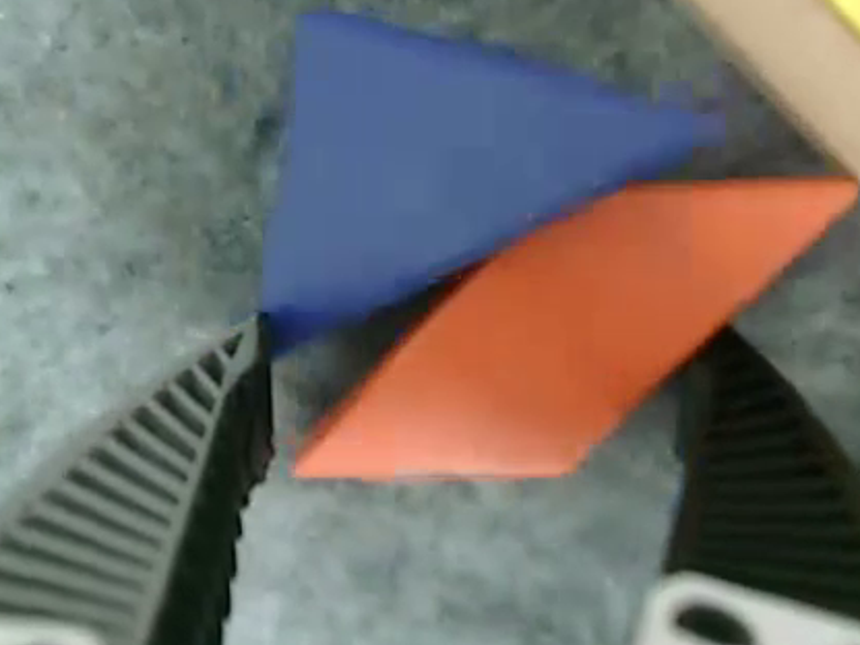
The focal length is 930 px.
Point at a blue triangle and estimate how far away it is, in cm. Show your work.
Location: (433, 147)
Edge pixels: (397, 27), (503, 245)
Size in pixels = √((503 − 397)² + (245 − 27)²) = 242 px
Actual size ≈ 2.8 cm
Depth = focal length × actual size / size in pixels = 930 × 2.8 / 242 = 10.8 cm
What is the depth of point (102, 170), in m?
0.124
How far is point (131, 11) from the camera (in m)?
0.119
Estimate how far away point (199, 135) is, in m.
0.121
